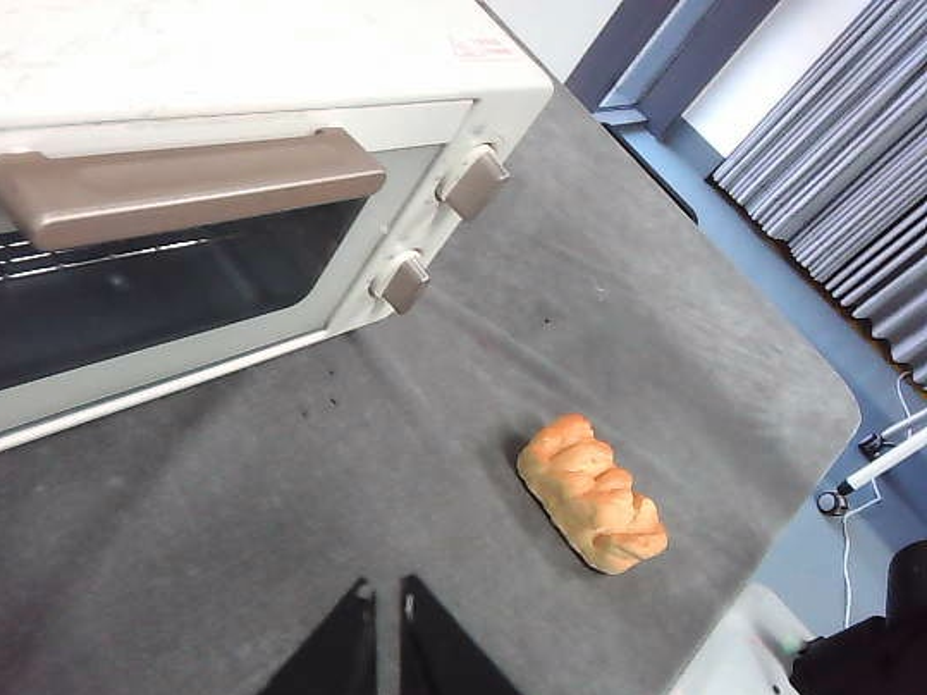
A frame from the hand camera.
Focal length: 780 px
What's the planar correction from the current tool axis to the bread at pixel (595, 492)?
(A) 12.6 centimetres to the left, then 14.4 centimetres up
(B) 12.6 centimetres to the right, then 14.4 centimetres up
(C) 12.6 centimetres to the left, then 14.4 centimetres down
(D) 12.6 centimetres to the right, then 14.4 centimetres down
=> D
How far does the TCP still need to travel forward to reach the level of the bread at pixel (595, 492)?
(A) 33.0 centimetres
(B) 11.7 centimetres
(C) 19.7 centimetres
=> A
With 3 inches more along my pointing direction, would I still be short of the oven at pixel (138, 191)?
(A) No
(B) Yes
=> B
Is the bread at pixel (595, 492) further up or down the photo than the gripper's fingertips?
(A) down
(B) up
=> B
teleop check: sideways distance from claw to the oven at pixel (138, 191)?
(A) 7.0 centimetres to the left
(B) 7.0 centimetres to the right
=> A
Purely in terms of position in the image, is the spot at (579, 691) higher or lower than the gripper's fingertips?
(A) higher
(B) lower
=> B
